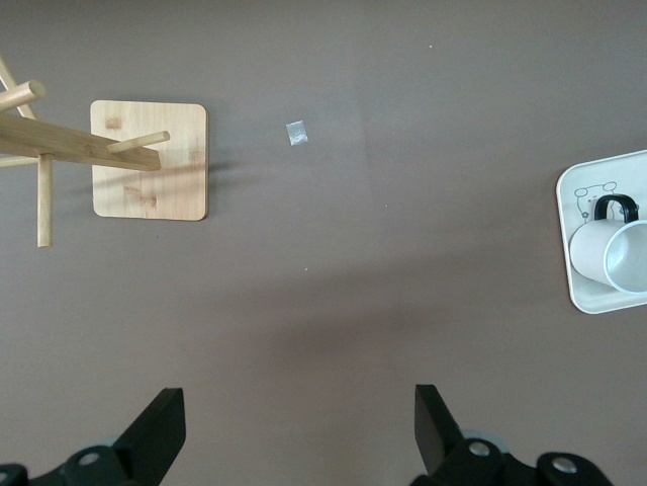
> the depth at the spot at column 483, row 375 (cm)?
58.5 cm.
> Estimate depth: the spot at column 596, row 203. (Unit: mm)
542 mm.
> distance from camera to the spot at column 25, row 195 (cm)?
55.7 cm.
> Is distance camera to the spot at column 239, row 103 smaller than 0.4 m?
Nope.
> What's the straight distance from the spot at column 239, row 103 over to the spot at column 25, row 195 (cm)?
33.5 cm.
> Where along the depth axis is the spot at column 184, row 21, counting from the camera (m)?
0.526 m.
